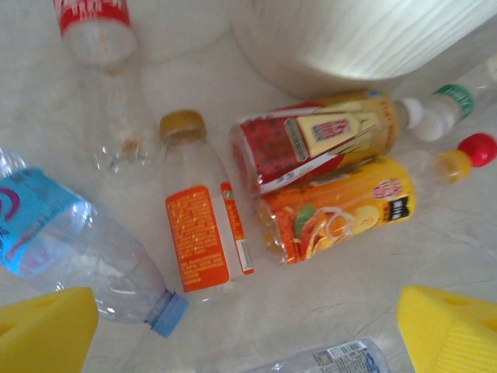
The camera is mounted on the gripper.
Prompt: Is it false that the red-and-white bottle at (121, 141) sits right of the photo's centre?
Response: yes

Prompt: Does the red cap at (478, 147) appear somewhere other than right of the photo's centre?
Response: no

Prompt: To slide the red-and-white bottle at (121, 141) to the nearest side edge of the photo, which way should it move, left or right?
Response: left

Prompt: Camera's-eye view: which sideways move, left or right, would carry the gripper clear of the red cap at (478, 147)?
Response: left

